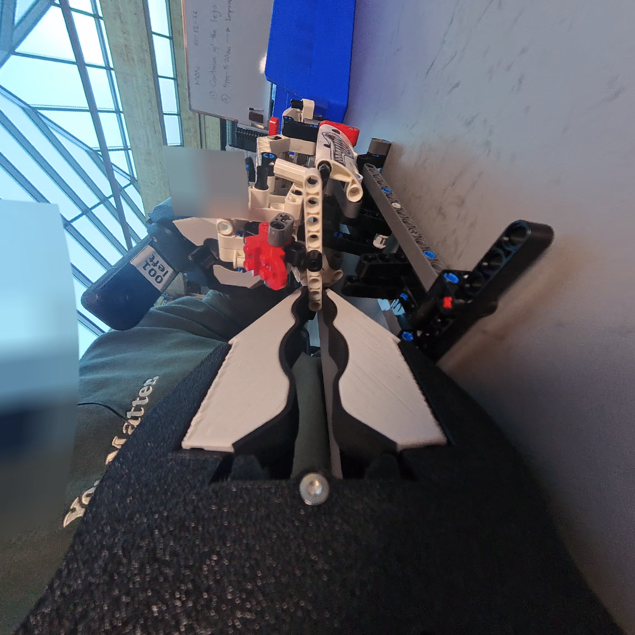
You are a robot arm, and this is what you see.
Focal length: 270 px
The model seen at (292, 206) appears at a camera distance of 12 cm.
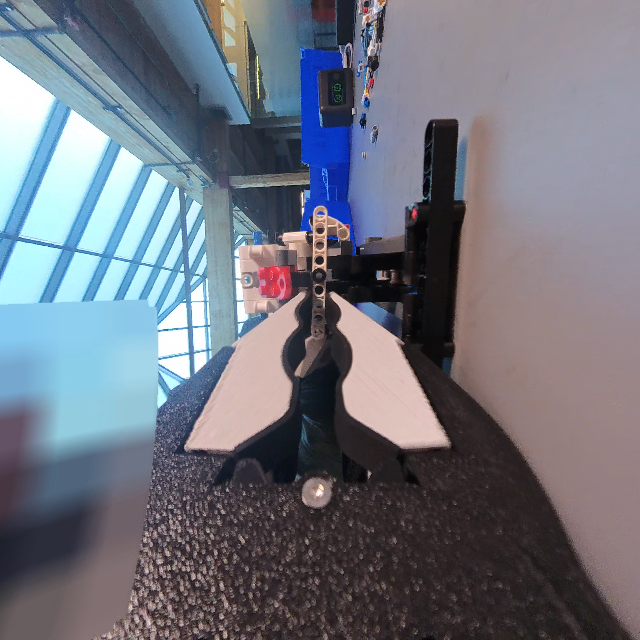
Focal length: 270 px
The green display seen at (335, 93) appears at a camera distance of 46 cm.
